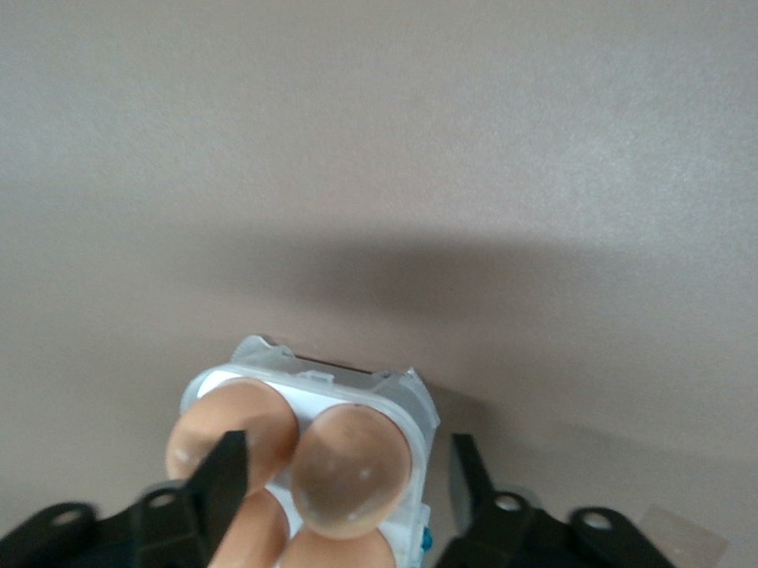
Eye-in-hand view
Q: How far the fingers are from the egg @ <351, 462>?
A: 18 mm.
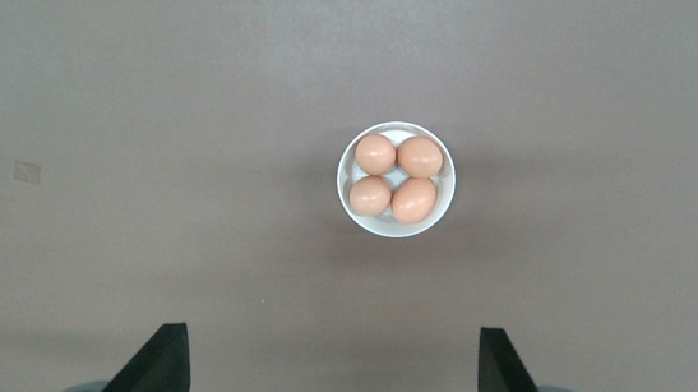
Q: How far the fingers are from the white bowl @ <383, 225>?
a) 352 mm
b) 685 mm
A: a
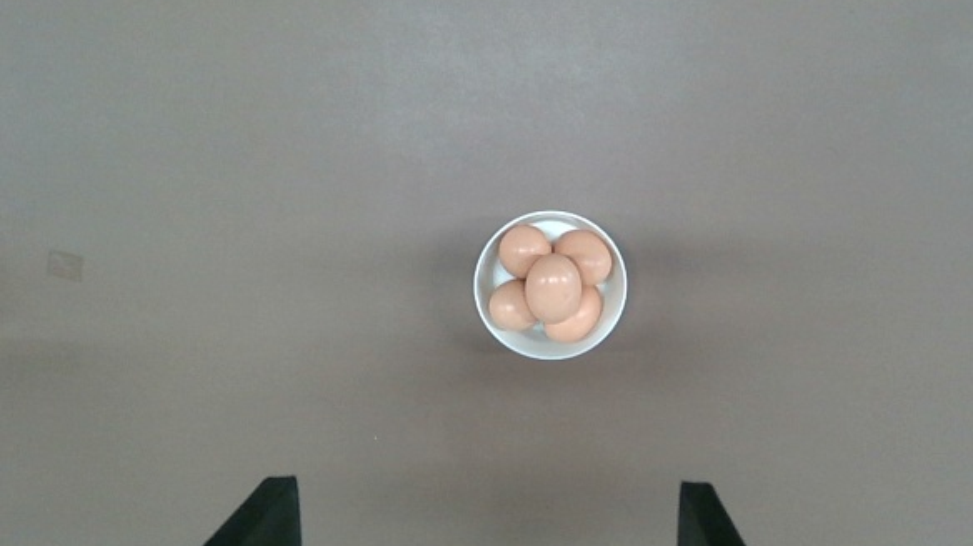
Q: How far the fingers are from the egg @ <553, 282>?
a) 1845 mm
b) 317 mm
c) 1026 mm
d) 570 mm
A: b
